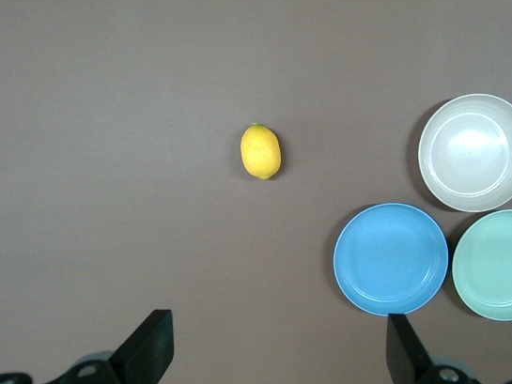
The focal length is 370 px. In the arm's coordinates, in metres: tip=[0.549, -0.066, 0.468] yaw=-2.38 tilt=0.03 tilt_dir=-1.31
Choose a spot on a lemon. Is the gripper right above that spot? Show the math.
Lemon: pixel (259, 146)
Going straight down, the gripper lands at: (294, 213)
Error right in the picture ~ -0.048 m
Error up in the picture ~ 0.112 m
Picture right, in the arm's axes = (cos(yaw), sin(yaw)) = (cos(-2.38), sin(-2.38)) = (-0.724, -0.690)
Picture up, in the arm's axes = (-sin(yaw), cos(yaw)) = (0.690, -0.724)
Move = error right * picture right + error up * picture up = -0.048 * (-0.724, -0.690) + 0.112 * (0.690, -0.724) = (0.112, -0.048) m
Goal = tip + move = (0.549, -0.066) + (0.112, -0.048) = (0.661, -0.114) m
Length of the move = sqrt(0.112**2 + (-0.048)**2) = 0.122 m
Lined up (within 0.02 m)? 0.122 >= 0.02, so no
